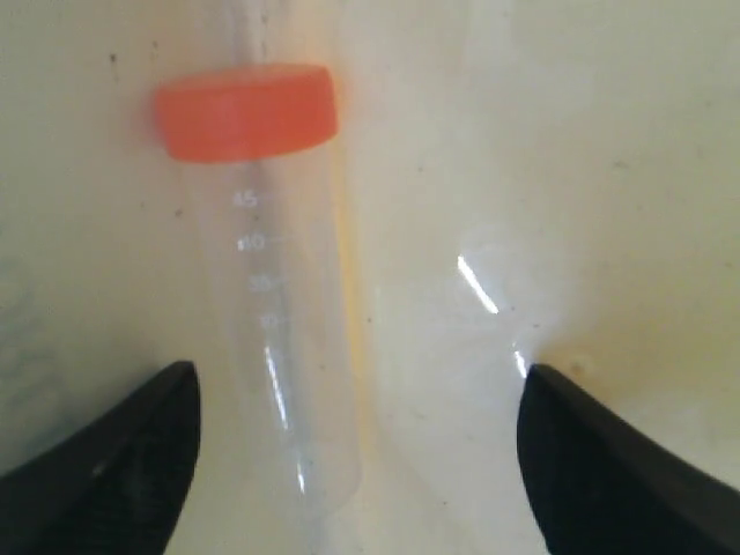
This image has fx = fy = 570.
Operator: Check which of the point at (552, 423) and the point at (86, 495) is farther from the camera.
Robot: The point at (552, 423), it's more distant.
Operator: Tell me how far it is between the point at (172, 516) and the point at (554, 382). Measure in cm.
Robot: I get 7.3cm.
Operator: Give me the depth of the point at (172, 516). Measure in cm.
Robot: 10.1cm.
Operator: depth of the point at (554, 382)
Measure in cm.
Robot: The depth is 10.7cm.
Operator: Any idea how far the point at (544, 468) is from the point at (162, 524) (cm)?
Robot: approx 6.8cm
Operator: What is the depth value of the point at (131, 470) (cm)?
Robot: Around 8.4cm.
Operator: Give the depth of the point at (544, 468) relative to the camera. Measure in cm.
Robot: The camera is 10.7cm from the point at (544, 468).
